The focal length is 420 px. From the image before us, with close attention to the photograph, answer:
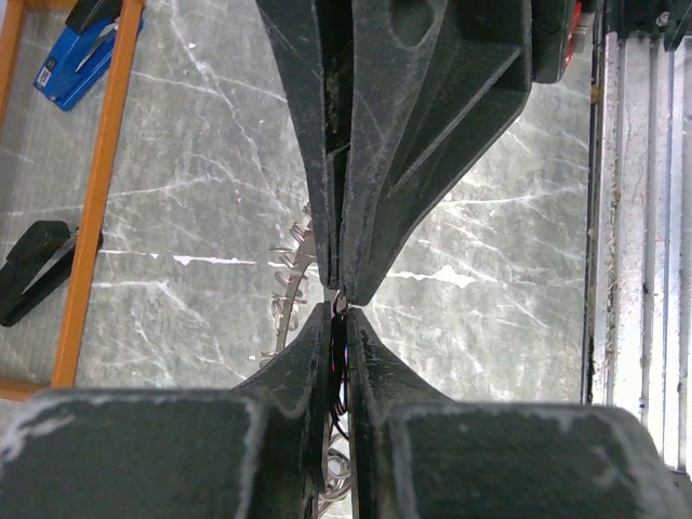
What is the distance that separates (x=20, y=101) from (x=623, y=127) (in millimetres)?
709

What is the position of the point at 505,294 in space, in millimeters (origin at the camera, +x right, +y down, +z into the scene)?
(157, 32, 413)

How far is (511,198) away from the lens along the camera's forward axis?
424 mm

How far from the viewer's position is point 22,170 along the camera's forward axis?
0.528m

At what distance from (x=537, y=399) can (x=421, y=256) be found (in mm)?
174

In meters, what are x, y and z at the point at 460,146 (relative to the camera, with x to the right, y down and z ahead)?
(0.034, -0.034, 0.124)

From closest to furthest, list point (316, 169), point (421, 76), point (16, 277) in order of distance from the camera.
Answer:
point (421, 76)
point (316, 169)
point (16, 277)

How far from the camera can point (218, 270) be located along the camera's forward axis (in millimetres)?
467

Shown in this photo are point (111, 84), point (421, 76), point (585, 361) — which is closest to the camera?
point (421, 76)

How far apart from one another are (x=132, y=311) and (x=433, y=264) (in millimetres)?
338

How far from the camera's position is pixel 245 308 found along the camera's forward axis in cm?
45.6

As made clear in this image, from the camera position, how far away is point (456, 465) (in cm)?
3.5

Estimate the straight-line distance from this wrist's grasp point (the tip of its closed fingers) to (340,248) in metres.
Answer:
0.041

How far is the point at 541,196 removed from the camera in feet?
1.375

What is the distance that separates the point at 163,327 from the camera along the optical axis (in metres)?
0.470

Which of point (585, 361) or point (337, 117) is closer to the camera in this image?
point (337, 117)

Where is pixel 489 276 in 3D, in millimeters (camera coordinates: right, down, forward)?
(142, 14, 417)

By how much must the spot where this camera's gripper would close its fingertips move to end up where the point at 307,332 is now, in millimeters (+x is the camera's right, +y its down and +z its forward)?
(-13, 4, -14)

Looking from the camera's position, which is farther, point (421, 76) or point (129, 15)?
point (129, 15)

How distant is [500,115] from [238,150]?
0.406m

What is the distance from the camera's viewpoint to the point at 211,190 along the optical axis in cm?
48.1

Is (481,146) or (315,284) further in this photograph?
(315,284)

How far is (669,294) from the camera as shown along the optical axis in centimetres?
38.8

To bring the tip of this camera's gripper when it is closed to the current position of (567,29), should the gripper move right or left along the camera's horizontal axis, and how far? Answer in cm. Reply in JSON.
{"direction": "right", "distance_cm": 5.2}

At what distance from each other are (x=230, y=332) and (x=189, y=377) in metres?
0.067

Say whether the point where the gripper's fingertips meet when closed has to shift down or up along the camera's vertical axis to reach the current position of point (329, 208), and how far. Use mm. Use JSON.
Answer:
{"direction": "up", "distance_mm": 33}

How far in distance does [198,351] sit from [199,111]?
27.8cm
